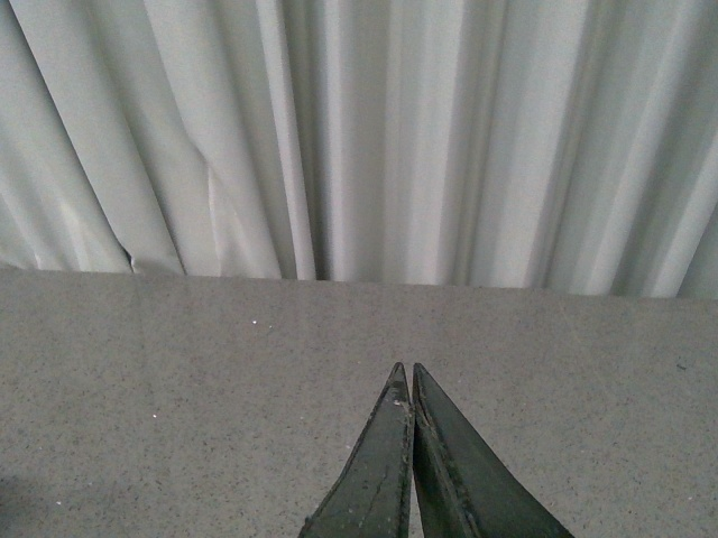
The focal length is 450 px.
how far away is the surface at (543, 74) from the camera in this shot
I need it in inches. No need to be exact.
21
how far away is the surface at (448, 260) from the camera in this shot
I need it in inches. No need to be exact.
27
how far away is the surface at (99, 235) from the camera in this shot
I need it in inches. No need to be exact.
27
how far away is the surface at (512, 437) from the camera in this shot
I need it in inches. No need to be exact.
17
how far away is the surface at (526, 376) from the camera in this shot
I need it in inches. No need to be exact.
20
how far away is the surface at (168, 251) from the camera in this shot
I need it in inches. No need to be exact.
28
